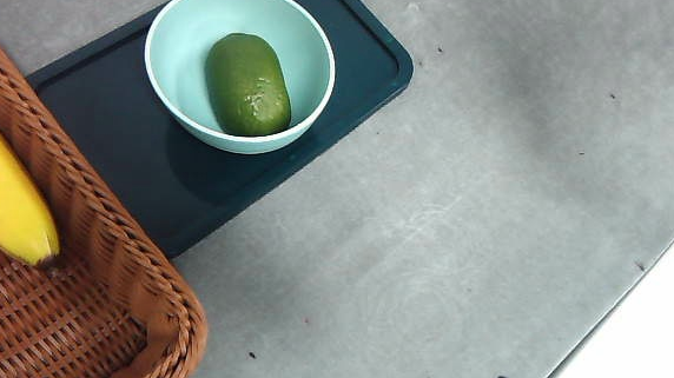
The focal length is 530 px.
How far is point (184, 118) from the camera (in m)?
0.33
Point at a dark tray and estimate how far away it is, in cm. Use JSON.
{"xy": [178, 184], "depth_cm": 38.0}
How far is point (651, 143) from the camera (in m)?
0.49
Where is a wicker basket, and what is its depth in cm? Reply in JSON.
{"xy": [90, 339], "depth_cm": 33.3}
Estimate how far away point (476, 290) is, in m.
0.41
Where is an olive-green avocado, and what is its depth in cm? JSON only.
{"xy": [249, 98], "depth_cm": 36.2}
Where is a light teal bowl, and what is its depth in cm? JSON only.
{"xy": [210, 12], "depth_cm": 37.3}
